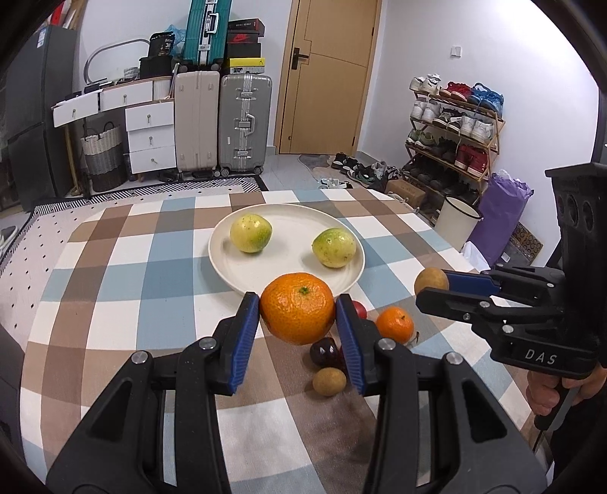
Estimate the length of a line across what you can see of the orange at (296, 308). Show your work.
Real size ≈ 3.9 cm
Edges: (293, 272), (301, 345)
Size in the image = √((301 - 293)² + (345 - 272)²) = 73 px
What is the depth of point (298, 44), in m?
1.526
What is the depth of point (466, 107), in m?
1.043
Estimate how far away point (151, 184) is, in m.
1.377
